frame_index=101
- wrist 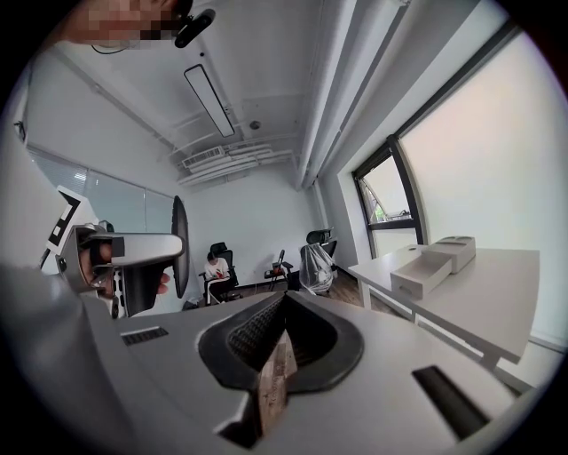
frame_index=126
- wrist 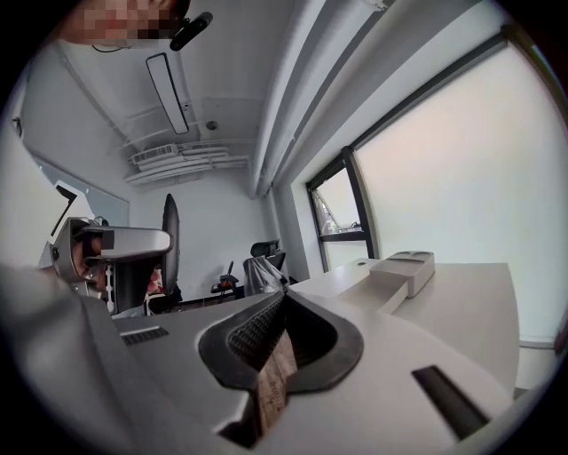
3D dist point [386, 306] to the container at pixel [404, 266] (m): 0.2
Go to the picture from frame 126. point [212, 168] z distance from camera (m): 2.4
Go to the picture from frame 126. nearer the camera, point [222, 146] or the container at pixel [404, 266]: container at pixel [404, 266]
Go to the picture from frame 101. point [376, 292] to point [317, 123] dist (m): 2.1
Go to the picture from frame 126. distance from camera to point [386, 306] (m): 0.3
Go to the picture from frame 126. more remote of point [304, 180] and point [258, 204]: point [258, 204]
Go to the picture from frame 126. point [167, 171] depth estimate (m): 2.0
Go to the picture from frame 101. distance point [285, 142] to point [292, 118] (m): 0.6
